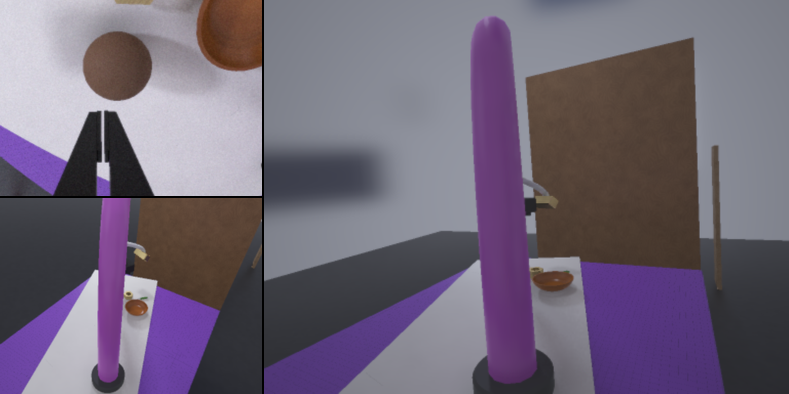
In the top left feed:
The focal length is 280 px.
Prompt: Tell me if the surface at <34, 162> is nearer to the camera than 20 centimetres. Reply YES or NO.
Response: NO

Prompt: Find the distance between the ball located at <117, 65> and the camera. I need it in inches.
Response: About 5.9 inches.

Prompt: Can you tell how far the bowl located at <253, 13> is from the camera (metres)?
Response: It's about 0.171 metres away.

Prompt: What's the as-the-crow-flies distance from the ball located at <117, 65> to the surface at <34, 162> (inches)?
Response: My estimate is 7.9 inches.

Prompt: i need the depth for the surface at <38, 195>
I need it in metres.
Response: The surface at <38, 195> sits about 2.538 metres away.

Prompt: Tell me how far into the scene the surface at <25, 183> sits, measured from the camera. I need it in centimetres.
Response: Close to 232.8 centimetres.

